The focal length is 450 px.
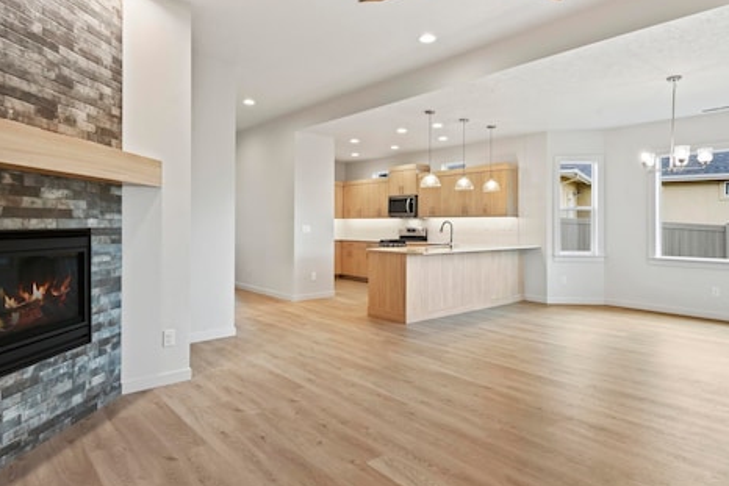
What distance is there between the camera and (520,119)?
6.57m

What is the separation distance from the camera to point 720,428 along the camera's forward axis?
9.72 feet

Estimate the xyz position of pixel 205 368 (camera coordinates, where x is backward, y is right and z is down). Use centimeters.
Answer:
(-410, -143, 111)

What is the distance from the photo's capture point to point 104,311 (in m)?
3.26

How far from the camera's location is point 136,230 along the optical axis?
3.47 meters

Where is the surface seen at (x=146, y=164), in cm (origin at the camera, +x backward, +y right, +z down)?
(-326, -161, -58)

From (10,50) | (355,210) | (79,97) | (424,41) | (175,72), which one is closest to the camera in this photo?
(10,50)

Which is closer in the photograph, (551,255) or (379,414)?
(379,414)

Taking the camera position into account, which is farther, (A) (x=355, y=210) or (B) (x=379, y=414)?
(A) (x=355, y=210)

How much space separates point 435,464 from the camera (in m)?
2.51

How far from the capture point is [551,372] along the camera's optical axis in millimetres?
4051

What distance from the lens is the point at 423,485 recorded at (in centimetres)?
232

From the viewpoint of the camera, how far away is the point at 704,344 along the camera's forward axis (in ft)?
16.6

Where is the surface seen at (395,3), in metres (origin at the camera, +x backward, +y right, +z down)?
(-3.55, 0.25, -1.97)

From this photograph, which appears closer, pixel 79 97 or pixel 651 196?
pixel 79 97

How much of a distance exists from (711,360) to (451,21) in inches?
163

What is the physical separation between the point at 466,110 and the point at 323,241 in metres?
3.31

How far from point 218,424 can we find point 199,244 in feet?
8.45

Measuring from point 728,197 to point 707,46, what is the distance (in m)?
3.86

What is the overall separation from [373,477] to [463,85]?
12.9 feet

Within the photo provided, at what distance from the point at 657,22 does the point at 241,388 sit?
429 centimetres

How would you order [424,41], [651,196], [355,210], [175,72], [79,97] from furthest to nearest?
1. [355,210]
2. [651,196]
3. [424,41]
4. [175,72]
5. [79,97]

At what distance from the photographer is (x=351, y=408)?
3.25 metres
